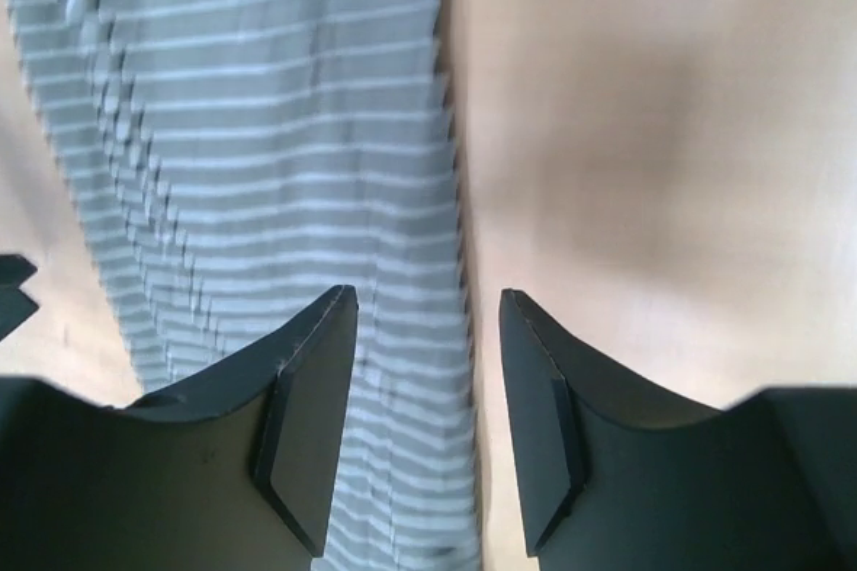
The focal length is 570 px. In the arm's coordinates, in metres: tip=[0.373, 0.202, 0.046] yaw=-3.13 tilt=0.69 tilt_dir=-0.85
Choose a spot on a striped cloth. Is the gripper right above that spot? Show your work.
Striped cloth: pixel (227, 44)
Going straight down, the gripper lands at: (477, 251)
Offset right in the picture ≈ -0.090 m
Offset up in the picture ≈ 0.059 m
Picture right, in the arm's axes = (cos(yaw), sin(yaw)) = (cos(-3.13), sin(-3.13)) = (-1.000, -0.012)
Picture up, in the arm's axes = (-sin(yaw), cos(yaw)) = (0.012, -1.000)
Move = offset right × picture right + offset up × picture up = -0.090 × (-1.000, -0.012) + 0.059 × (0.012, -1.000) = (0.091, -0.058) m
New position = tip + move = (0.373, 0.202) + (0.091, -0.058) = (0.464, 0.144) m
Distance to move = √(0.091² + (-0.058)²) = 0.108 m
Lined up (within 0.02 m)? 0.108 ≥ 0.02, so no
